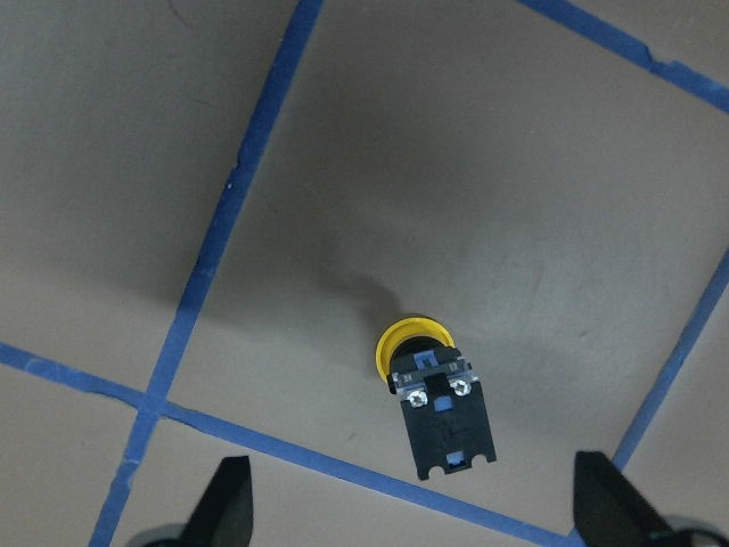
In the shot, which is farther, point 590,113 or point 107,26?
point 590,113

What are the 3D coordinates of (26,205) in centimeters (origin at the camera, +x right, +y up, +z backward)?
(-14.7, 3.0, -22.8)

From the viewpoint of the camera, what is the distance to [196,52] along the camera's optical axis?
0.725 feet

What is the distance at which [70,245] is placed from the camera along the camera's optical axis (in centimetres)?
23.3

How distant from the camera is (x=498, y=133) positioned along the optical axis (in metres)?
0.240

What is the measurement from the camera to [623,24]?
234mm

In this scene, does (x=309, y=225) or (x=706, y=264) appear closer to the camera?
(x=309, y=225)

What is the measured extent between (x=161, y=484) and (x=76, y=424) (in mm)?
50

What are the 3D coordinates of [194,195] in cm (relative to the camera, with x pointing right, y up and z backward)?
(-7.6, 3.5, -23.3)

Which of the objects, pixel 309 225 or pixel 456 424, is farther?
pixel 309 225

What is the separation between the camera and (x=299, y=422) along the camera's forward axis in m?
0.260

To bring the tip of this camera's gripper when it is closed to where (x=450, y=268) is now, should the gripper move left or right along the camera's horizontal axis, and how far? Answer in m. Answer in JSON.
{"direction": "right", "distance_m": 0.027}

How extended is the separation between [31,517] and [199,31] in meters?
0.244

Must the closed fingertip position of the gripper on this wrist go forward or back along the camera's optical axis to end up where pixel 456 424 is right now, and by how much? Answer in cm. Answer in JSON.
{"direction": "forward", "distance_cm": 2.9}

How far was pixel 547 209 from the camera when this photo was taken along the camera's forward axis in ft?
0.817

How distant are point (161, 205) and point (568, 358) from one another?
0.208 m

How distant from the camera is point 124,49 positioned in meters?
0.218

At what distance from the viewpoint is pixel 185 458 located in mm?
259

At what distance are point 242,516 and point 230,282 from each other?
4.98 inches

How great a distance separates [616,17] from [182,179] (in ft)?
0.671

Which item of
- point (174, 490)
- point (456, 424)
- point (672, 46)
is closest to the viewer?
point (456, 424)

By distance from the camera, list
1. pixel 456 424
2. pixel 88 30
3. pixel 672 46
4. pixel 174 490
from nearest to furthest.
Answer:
pixel 456 424 < pixel 88 30 < pixel 672 46 < pixel 174 490

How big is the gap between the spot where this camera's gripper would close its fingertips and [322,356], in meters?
0.102

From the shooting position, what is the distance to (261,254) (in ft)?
0.792

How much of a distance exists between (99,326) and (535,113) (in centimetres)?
22.1

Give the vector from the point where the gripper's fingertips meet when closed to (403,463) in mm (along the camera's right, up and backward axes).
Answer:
(6, -39, -110)

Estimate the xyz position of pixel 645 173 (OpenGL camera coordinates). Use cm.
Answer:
(13.1, 4.8, -25.0)
